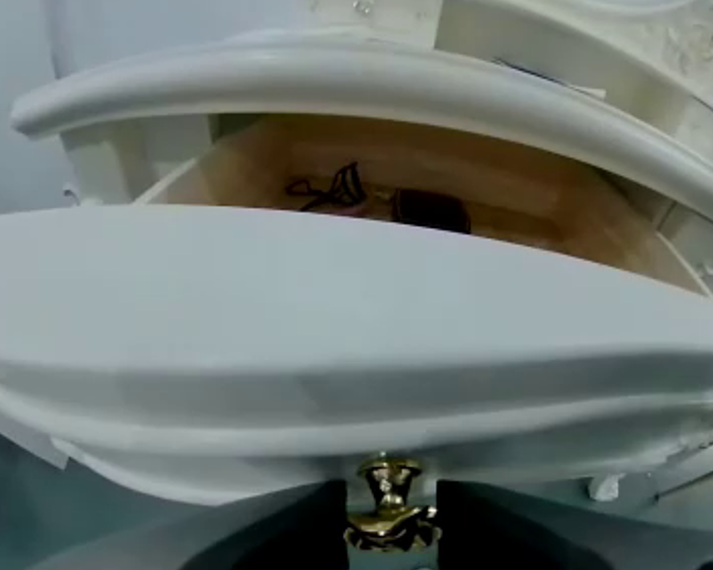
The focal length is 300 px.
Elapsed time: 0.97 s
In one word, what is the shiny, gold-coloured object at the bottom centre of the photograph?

Knob

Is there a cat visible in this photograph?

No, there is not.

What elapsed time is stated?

The stated elapsed time is 0.97 s.

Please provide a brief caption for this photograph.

Open drawer in pale furniture

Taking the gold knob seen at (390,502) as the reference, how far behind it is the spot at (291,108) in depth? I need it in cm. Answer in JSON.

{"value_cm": 5.9}

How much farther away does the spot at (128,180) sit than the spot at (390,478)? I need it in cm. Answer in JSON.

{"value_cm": 11.9}

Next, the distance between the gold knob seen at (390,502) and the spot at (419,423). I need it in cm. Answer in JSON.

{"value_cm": 2.7}

